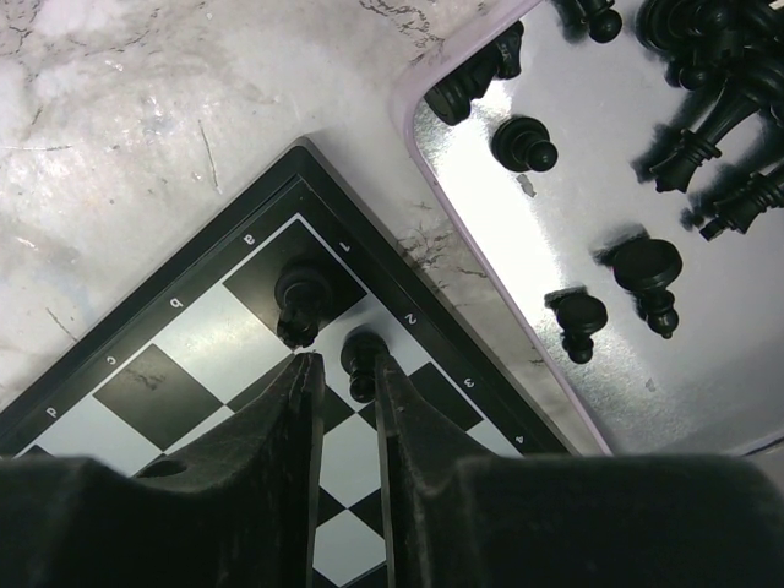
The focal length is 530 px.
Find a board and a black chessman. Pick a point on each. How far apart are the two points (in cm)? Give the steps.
Board: at (185, 354), depth: about 17.2 cm
Black chessman: at (647, 257), depth: about 16.4 cm
Difference in the image plane: about 14.9 cm
Depth difference = 17.2 - 16.4 = 0.8 cm
Distance = sqrt(difference in the image plane^2 + depth difference^2) = sqrt(14.9^2 + 0.8^2) = 14.9 cm
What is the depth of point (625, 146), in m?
0.162
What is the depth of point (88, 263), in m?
0.176
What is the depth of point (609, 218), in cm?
17.1
